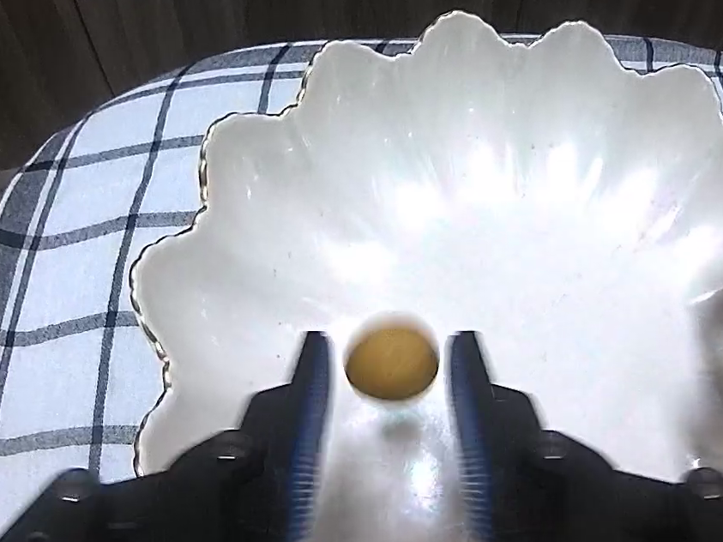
Check whether the yellow-green fruit measures more than 1 centimeter from side to side.
Answer: Yes.
Which is further off, the white scalloped bowl or the yellow-green fruit?
Answer: The white scalloped bowl.
How distant is the yellow-green fruit at (393,363) from the white scalloped bowl at (574,207) (cm)?
Answer: About 16.5 centimeters.
